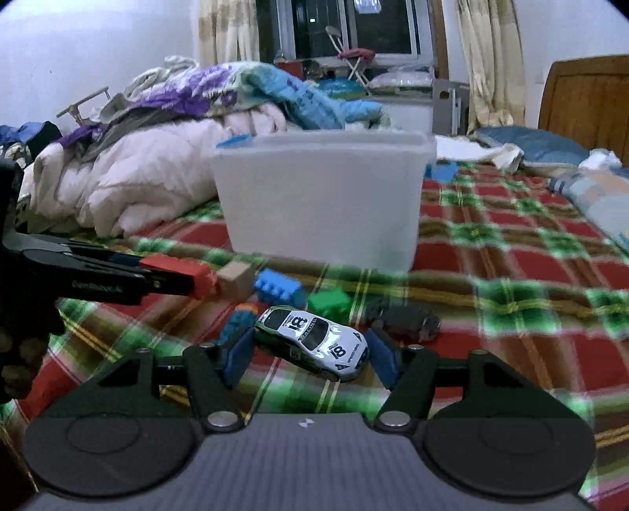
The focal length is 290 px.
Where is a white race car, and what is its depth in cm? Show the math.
Position in the image: (330, 350)
Edge pixels: (302, 367), (320, 317)
Size in the image = sqrt((320 - 302)**2 + (367 - 317)**2) = 53 px
Actual size ~ 2.5 cm
Distance from the camera = focal length * actual size / size in the image = 290 * 2.5 / 53 = 13.7 cm
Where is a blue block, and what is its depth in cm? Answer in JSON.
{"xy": [276, 290], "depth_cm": 26.5}
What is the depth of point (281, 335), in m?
0.131
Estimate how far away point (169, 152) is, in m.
0.481
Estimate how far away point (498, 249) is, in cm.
33.6
